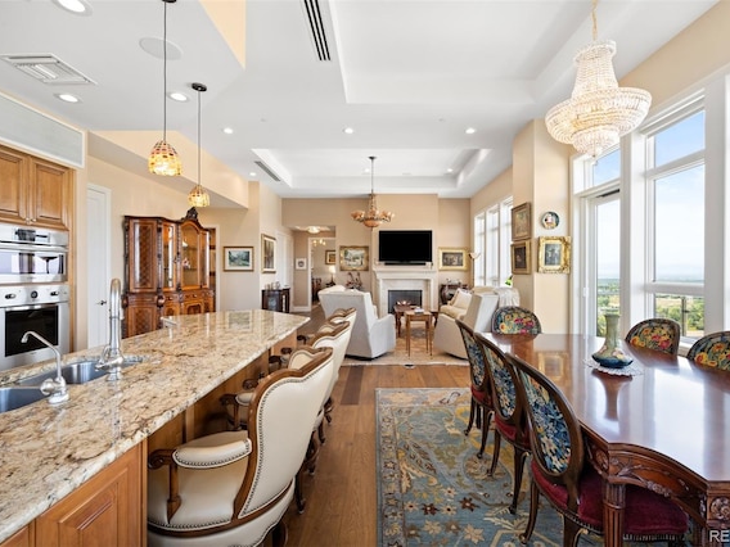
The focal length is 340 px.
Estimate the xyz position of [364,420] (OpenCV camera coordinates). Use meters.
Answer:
(0.00, 1.34, 3.07)

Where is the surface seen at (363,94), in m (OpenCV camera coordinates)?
(-0.01, -2.05, 3.87)

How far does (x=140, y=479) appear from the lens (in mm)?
1131

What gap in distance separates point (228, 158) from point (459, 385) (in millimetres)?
5237

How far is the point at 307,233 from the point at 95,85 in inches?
364

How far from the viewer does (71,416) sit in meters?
1.15

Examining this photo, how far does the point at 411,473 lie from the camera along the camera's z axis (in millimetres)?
2258

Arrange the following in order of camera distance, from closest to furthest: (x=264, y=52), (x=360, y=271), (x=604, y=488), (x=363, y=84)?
(x=604, y=488), (x=264, y=52), (x=363, y=84), (x=360, y=271)

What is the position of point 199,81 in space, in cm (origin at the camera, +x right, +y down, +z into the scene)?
(-123, -144, 259)

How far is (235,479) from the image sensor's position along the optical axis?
1.37 meters

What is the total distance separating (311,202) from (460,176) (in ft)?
13.2

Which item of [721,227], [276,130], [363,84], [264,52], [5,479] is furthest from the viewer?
[276,130]

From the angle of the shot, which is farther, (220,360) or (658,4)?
(658,4)

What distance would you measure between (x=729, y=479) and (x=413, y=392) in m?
2.92

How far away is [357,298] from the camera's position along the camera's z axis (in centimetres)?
480

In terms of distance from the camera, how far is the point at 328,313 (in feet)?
17.2

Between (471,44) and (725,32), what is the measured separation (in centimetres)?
192

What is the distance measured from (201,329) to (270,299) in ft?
16.9

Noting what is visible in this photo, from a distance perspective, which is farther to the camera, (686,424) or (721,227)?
(721,227)

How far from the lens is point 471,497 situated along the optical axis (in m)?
2.00

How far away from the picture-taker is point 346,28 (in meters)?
3.11

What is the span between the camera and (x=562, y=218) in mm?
4280

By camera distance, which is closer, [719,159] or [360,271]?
[719,159]
